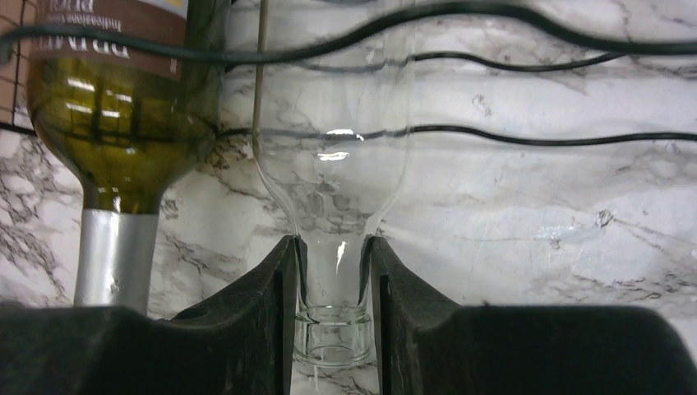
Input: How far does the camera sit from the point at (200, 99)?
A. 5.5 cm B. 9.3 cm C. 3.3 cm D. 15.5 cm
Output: D
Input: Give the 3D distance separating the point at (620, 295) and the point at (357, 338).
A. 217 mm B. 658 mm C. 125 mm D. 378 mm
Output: C
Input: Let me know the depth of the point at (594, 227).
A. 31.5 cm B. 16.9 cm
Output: B
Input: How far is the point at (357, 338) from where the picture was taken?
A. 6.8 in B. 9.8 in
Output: A
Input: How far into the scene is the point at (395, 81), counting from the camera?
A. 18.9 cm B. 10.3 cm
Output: A
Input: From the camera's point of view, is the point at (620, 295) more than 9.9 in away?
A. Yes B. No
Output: B
